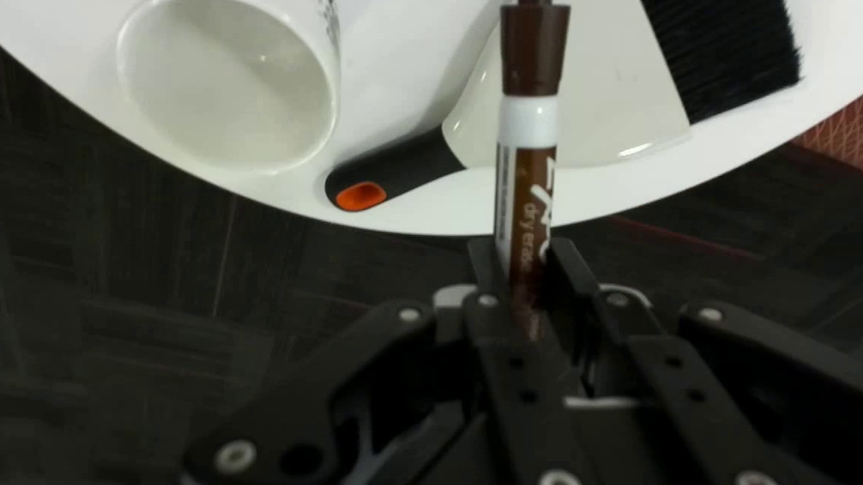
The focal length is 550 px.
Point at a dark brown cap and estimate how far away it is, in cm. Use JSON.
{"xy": [532, 19], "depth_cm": 14.7}
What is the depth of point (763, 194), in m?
1.590
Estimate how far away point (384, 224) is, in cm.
42.7
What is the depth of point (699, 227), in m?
1.684
